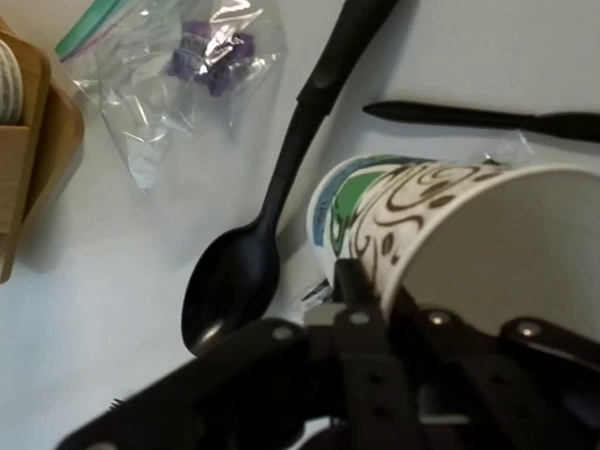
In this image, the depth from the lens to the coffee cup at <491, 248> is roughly 19.6 cm.
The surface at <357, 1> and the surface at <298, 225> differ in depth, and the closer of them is the surface at <357, 1>.
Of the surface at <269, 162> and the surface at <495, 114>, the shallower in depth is the surface at <495, 114>.
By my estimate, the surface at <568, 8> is 30.5 cm from the camera.
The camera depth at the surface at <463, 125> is 33.0 cm.
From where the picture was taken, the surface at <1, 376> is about 53.7 cm away.
